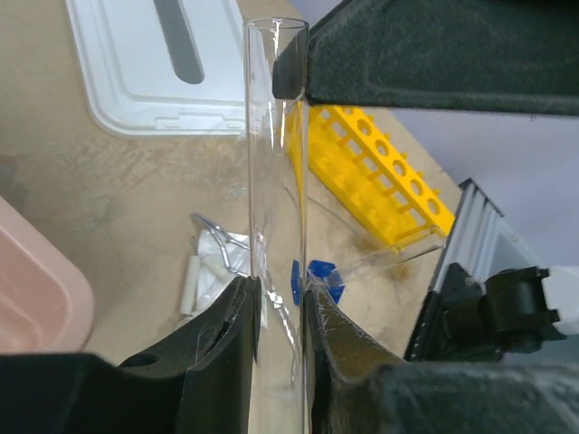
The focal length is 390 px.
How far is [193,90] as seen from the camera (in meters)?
0.44

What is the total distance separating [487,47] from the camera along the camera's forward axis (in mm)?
76

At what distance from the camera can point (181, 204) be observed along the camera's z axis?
0.40 meters

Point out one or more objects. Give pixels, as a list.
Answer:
- clear tube (279, 181)

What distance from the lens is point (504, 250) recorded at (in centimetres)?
67.7

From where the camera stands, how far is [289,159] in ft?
0.35

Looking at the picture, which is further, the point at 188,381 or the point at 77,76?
the point at 77,76

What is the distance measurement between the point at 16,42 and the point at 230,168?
0.757 feet

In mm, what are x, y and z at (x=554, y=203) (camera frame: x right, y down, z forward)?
(456, -23, 649)

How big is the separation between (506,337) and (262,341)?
408 mm

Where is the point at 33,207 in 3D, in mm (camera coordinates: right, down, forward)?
(-211, -8, 325)

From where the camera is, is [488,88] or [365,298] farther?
[365,298]

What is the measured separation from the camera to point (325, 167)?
50.4 centimetres

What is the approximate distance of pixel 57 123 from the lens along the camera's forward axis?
1.188ft

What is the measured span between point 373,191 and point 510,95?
463mm

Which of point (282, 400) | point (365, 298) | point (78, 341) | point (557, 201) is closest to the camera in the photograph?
point (282, 400)

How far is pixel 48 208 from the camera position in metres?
0.33

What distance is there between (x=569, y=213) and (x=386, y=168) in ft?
1.40
